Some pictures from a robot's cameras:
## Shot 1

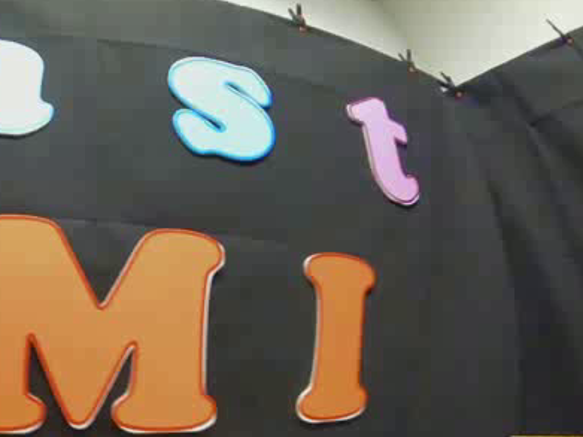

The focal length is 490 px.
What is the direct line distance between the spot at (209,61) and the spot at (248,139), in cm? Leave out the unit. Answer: 18.8
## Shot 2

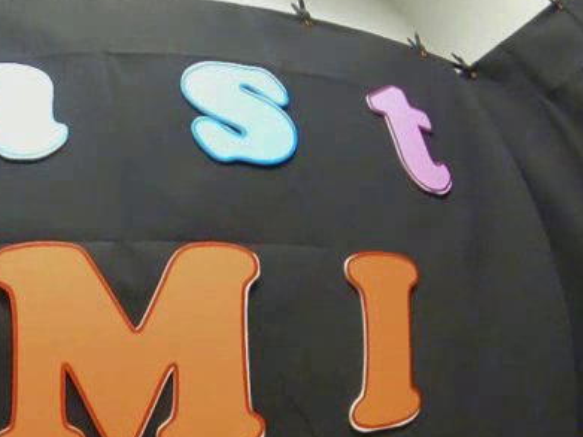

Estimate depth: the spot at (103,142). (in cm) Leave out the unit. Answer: 67.8
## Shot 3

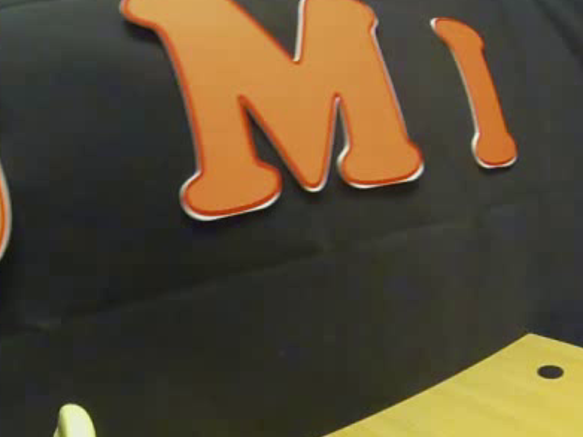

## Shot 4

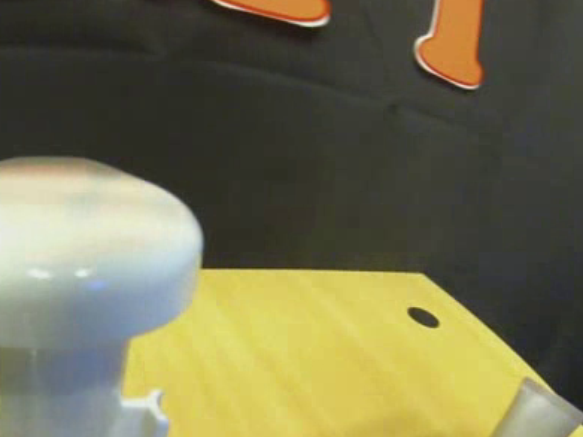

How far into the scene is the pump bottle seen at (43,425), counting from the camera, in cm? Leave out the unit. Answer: 5.6
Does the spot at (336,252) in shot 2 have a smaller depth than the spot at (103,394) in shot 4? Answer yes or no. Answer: no
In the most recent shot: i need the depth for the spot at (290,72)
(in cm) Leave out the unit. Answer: 57.5
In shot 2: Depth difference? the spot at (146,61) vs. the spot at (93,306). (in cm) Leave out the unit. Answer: 20.3
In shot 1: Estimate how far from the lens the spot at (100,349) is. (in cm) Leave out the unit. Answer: 58.5
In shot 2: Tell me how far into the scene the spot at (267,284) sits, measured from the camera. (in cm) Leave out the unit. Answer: 71.2
